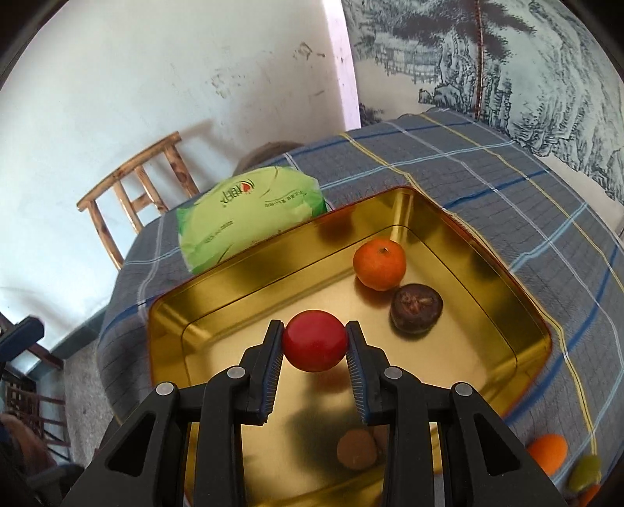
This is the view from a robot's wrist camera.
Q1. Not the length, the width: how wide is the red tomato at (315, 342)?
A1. 29 mm

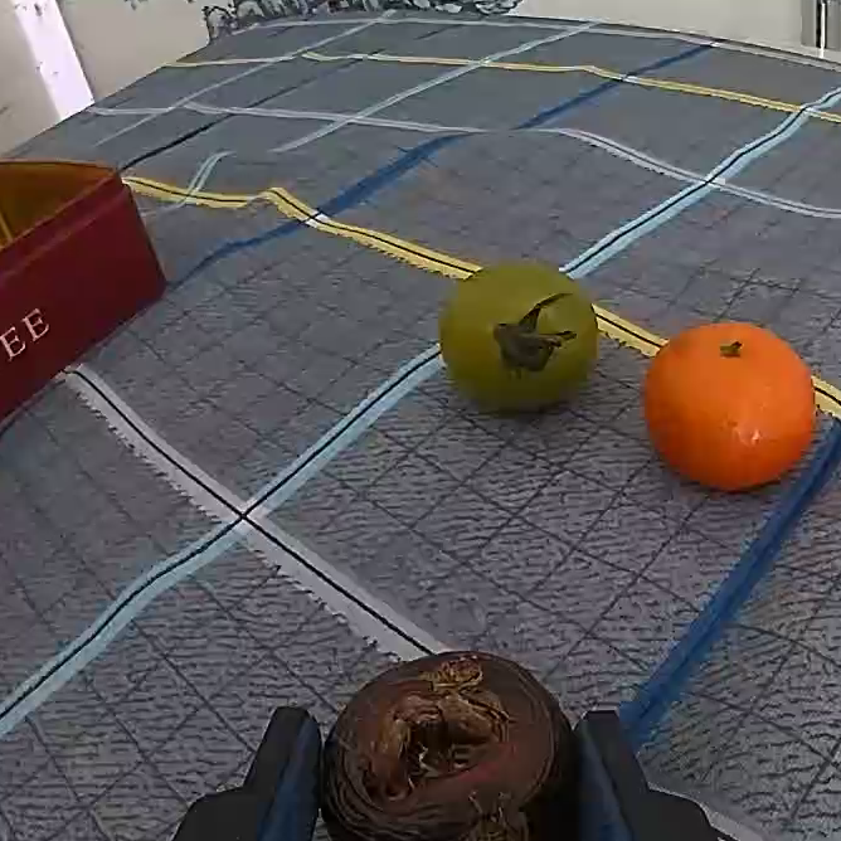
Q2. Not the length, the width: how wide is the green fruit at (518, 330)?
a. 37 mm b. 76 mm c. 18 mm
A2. a

